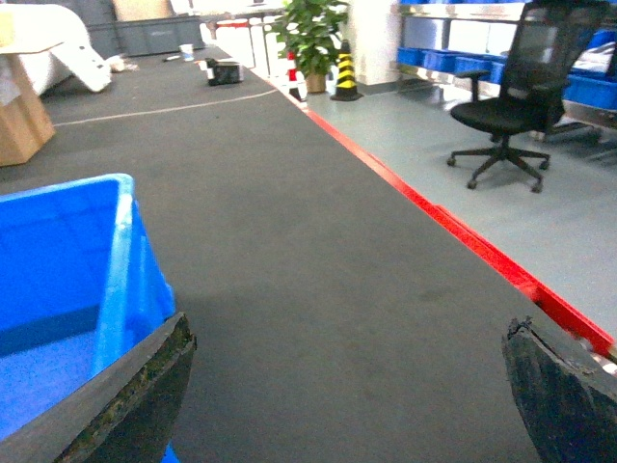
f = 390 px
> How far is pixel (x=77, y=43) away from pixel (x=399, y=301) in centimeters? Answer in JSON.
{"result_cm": 180.9}
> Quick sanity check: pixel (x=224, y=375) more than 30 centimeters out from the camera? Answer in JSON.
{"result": true}
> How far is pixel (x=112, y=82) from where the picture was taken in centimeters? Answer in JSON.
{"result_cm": 186.5}
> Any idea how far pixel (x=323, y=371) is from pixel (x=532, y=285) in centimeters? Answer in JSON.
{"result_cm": 30.9}
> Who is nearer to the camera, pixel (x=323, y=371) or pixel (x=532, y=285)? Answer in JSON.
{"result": "pixel (x=323, y=371)"}
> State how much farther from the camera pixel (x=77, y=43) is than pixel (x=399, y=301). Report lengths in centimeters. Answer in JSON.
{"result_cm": 112.1}
